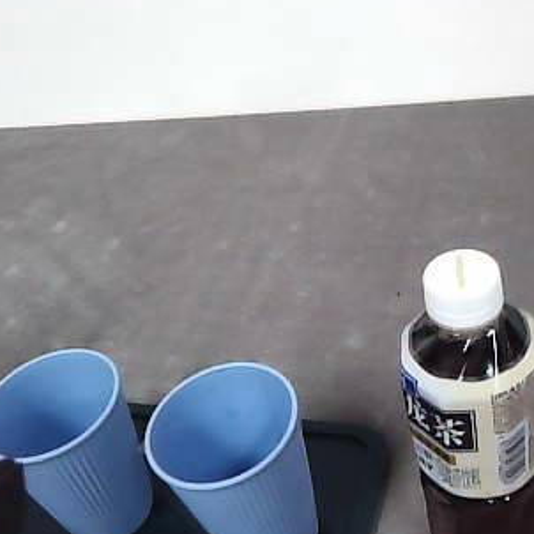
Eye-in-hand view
How broad is the white cap @ column 462, row 278 (mm)? Tell me briefly.

29 millimetres or so.

From the camera, how far is the bottle @ column 472, row 349 (mm)? Tell me briefly.

About 318 millimetres.

The bottle @ column 472, row 349 and the white cap @ column 462, row 278: distance (mm)? Tell me briefly.

approx 29 millimetres

Range to the white cap @ column 462, row 278 (mm)? Tell me briefly.

Maybe 313 millimetres.

